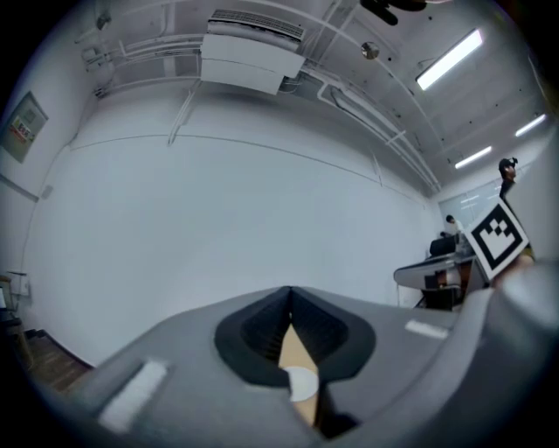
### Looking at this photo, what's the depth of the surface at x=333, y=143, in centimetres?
The depth is 146.1 cm.

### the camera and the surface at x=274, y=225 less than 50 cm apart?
No

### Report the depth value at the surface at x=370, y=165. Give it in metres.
1.704 m, roughly.

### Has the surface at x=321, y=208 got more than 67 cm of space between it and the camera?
Yes

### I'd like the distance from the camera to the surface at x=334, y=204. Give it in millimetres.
That's 1157 mm.

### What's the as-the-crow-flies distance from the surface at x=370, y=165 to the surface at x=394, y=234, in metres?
Estimated: 1.062 m.

